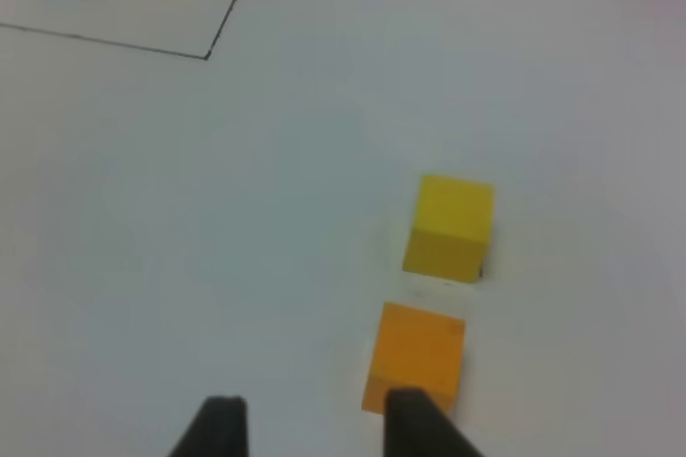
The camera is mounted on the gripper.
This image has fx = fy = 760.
(1) If pixel rows were numbered from the bottom of the photo upward, which of the orange block at pixel (416, 357) or the yellow block at pixel (452, 227) would sit on a lower-numbered row?
Solution: the orange block
(2) To drag a selection box from the center of the yellow block at pixel (452, 227) to the center of the orange block at pixel (416, 357) in top-origin pixel coordinates, would the y displacement be positive or negative?
Solution: positive
(3) A gripper heading camera-right to come level with the yellow block at pixel (452, 227) halts here. Which error is this, overshot or stopped short?
Solution: stopped short
(4) Which half of the picture (right or left) would you mask so that the yellow block at pixel (452, 227) disappears?
Solution: right
